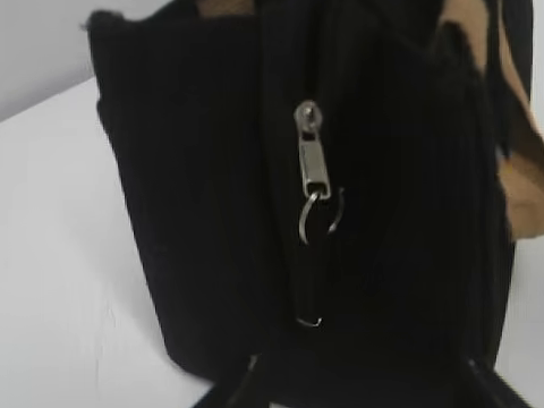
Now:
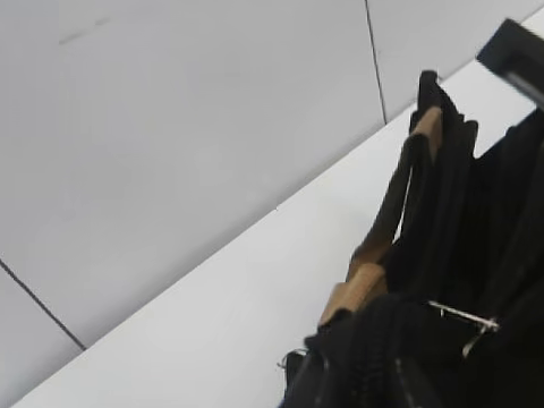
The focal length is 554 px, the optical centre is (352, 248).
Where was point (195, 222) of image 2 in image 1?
[12, 19]
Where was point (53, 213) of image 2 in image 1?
out of view
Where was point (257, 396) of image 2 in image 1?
[73, 211]
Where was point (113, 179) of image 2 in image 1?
out of view
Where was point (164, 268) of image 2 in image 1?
out of view
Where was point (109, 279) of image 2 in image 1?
out of view
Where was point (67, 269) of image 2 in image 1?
out of view
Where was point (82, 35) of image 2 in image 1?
out of view
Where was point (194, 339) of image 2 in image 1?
out of view
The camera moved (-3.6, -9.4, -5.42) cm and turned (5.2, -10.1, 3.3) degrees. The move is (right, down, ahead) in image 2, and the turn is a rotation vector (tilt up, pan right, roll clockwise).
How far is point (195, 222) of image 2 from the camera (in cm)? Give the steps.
In image 1: (12, 19)
Lens distortion: small
Corrected for the turn = (12, 19) rotated by (-5.2, 10.1, -3.3) degrees = (133, 107)
Disparity in y = 107 − 222 = -115 px
Pixels from centre = 107 − 248 = -141 px
Depth = (focal length × move down − pixels from centre × move ahead) ÷ disparity = (554 × (-9.4) − (-141) × (-5.42)) ÷ (-115) = (-5207.6 − 764.22) ÷ (-115) = -5971.82 ÷ (-115) = 51.9 cm
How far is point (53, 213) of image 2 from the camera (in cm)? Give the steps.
In image 1: out of view, so can't triangulate
Estimated depth ≈ 43.5 cm
